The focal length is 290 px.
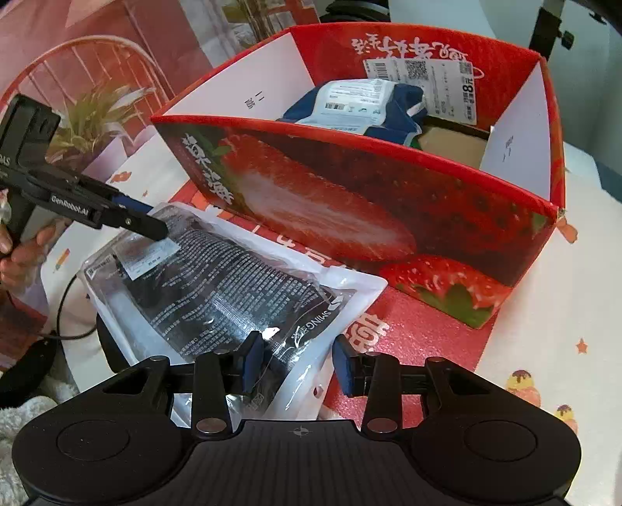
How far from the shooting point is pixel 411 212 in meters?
0.12

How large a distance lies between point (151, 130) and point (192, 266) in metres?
0.47

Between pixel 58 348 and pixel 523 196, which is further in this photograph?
pixel 58 348

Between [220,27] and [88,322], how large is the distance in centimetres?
63.4

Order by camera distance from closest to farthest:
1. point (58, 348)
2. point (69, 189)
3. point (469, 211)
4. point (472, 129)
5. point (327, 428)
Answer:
point (327, 428) → point (469, 211) → point (69, 189) → point (472, 129) → point (58, 348)

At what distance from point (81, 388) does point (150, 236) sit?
0.689ft

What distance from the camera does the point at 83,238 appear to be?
0.39 metres

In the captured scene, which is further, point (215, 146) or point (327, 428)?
point (215, 146)

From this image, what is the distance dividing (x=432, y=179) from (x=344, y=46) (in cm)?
27.8

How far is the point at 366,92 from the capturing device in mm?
262

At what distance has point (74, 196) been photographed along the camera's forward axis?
0.16 meters

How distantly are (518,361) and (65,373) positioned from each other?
470 millimetres

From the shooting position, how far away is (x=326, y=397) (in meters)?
0.18

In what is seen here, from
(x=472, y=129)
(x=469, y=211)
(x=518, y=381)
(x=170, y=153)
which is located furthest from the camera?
(x=170, y=153)

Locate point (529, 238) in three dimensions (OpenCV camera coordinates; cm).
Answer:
(9.0, -1.3, 8.6)

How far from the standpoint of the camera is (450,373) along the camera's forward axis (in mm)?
81

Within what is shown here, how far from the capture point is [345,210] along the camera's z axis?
0.526ft

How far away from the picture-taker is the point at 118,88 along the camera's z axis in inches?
15.20

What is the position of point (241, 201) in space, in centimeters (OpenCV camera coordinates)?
(-5.1, -6.2, 25.0)

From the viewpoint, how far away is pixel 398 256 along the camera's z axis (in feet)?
0.54

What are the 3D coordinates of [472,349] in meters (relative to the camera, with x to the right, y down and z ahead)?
(0.120, 0.053, 0.169)

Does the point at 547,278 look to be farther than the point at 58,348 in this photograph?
No

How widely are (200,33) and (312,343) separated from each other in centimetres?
65.5
